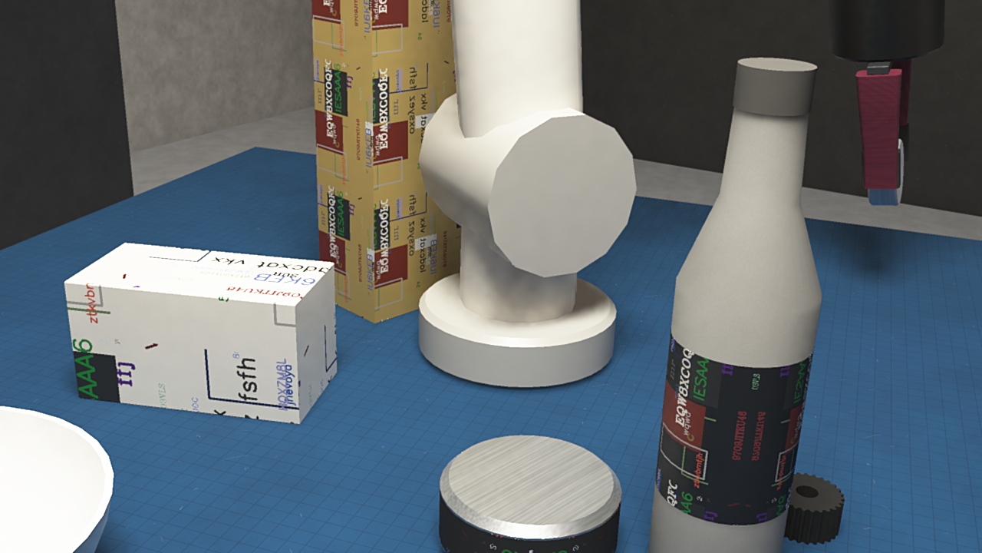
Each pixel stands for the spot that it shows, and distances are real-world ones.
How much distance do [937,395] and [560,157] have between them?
286mm

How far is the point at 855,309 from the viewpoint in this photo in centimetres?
77.7

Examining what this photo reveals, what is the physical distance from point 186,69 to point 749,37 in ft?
6.346

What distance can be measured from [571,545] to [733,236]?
151 mm

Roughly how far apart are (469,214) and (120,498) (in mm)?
250

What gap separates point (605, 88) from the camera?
11.885 ft

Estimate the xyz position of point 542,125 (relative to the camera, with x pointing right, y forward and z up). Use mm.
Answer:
(29, 584, 85)

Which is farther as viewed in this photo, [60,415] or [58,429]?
[60,415]

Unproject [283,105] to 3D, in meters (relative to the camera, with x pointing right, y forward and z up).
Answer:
(-0.830, 4.125, 0.682)

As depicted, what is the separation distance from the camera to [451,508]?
0.463 m

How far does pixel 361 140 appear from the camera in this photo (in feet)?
2.247

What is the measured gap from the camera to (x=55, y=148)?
44.69 inches

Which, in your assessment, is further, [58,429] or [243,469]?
[243,469]

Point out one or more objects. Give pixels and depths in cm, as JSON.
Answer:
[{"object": "box", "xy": [204, 331], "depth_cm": 57.9}, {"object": "can", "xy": [528, 498], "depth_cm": 46.5}]

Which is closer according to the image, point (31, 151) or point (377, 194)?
point (377, 194)

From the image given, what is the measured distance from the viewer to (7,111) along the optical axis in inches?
41.83

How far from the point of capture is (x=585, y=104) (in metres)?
3.679

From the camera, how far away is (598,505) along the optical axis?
461mm
